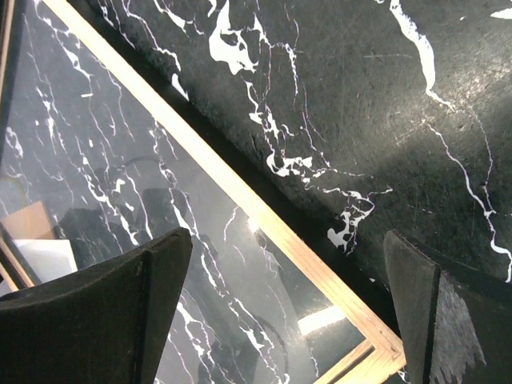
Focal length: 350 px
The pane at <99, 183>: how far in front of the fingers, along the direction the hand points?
About 12.4 centimetres.

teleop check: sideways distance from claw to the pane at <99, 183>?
Best guess: 17.2 centimetres left.

